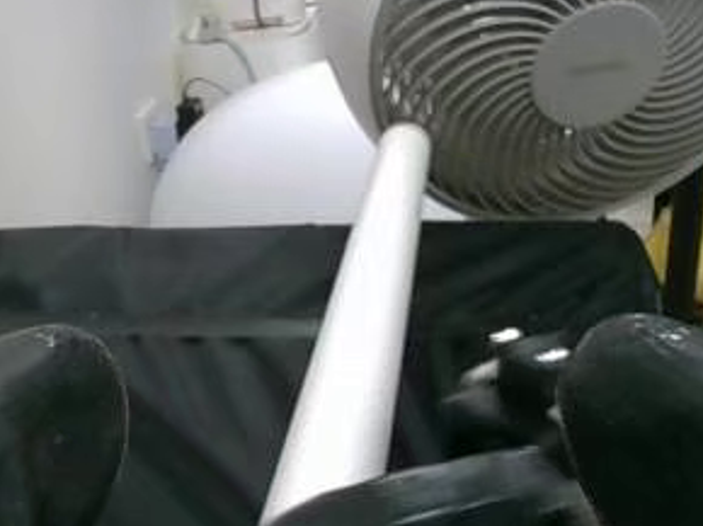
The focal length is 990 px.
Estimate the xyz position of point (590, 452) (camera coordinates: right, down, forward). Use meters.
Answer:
(0.023, 0.018, 0.097)

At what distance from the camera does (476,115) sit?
584 millimetres

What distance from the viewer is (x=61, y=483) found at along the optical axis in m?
0.081

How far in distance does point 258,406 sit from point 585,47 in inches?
11.01

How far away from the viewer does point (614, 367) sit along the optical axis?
9.3 centimetres

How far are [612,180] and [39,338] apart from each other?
0.573 m

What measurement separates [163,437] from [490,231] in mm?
221

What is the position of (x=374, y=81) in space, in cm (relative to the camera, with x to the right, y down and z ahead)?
(1.2, -9.9, 54.6)

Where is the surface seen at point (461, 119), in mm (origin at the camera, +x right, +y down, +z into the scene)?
(63, -83, 583)

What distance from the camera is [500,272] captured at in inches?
19.68

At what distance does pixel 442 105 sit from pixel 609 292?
153mm

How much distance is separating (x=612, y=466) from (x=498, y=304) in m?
0.385

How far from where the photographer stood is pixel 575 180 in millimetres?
627

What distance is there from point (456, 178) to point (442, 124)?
46 mm

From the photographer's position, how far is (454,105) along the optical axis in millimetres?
574

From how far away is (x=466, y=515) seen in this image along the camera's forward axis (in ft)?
0.643

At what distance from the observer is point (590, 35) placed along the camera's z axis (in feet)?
1.802

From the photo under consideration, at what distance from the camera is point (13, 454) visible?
72 mm
